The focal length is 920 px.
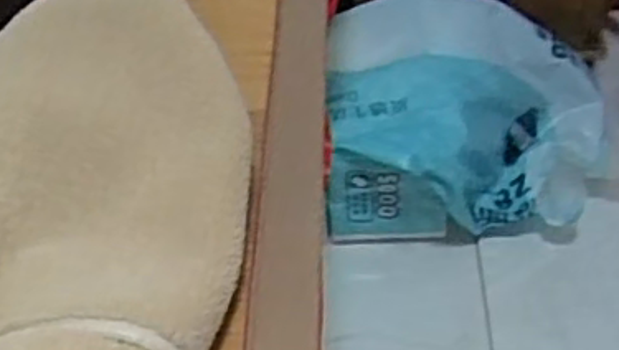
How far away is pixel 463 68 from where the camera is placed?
4.192ft

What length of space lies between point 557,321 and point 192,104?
68.8cm

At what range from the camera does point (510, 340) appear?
114.6 centimetres

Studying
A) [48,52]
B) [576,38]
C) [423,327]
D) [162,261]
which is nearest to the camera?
[162,261]

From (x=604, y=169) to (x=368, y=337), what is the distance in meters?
0.461

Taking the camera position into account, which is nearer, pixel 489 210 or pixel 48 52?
pixel 48 52

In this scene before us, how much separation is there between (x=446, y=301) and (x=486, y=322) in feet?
0.211

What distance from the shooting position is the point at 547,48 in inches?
54.64

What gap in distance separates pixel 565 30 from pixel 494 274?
499 mm

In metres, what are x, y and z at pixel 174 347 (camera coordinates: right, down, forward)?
(-0.075, 0.096, 0.519)

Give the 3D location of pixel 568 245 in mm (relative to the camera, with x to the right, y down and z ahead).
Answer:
(362, 98, 1265)

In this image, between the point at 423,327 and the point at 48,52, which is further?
the point at 423,327

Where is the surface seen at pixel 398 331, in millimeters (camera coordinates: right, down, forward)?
(114, 200, 1173)

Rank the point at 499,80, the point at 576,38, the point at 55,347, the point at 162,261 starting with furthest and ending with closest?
the point at 576,38
the point at 499,80
the point at 162,261
the point at 55,347

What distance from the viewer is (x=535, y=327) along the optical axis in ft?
3.801

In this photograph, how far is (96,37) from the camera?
66.8cm

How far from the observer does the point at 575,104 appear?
4.591 feet

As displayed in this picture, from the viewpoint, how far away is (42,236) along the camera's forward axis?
1.977ft

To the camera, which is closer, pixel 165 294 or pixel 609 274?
pixel 165 294

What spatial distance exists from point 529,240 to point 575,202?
3.70 inches

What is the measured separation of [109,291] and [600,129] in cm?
101.9

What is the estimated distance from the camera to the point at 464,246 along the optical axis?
1.262 metres

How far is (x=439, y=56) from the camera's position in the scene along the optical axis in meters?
1.262
